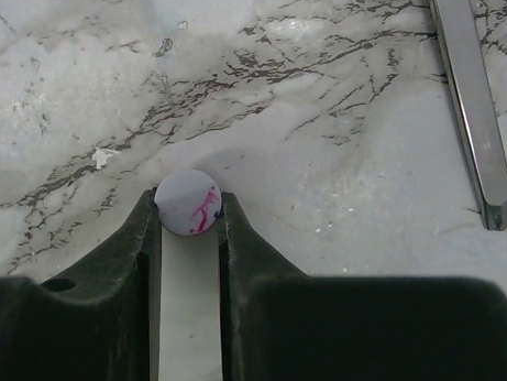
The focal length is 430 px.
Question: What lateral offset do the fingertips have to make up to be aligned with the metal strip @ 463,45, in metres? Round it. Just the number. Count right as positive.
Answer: +0.09

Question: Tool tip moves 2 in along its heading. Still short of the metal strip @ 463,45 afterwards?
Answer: No

